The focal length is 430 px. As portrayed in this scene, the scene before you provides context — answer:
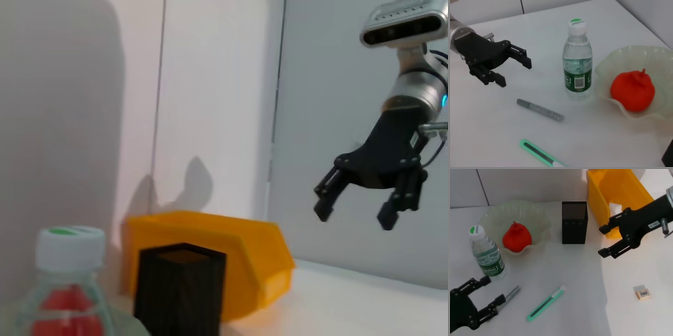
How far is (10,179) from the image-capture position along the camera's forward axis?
487mm

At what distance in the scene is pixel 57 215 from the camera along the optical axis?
54.2 cm

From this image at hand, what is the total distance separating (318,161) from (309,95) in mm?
151

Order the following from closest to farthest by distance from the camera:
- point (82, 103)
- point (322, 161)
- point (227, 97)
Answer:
point (82, 103), point (227, 97), point (322, 161)

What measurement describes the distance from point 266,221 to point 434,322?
1.463ft

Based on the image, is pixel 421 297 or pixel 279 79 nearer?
pixel 421 297

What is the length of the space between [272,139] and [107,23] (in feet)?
1.703

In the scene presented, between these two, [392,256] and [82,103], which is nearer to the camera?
[82,103]

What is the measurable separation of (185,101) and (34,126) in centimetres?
28.2

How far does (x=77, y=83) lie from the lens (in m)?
0.550

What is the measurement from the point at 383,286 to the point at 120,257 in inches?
19.21

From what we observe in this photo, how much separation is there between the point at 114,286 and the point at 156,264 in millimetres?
217

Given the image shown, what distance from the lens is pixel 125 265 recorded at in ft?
2.128

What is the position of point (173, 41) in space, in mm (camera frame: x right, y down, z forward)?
(-75, -208, 694)

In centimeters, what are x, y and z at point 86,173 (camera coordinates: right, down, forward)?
(-17.8, 0.5, 57.3)

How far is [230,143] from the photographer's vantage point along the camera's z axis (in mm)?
860

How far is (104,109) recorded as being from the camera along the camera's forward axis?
587 mm

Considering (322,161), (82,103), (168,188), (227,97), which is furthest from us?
(322,161)

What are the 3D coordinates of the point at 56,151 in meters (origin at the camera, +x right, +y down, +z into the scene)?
(-0.201, -0.023, 0.533)

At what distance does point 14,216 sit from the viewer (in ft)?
1.625

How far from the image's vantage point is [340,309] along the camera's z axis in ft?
2.158

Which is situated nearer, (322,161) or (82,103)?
(82,103)

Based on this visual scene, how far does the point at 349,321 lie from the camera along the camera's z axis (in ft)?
1.998
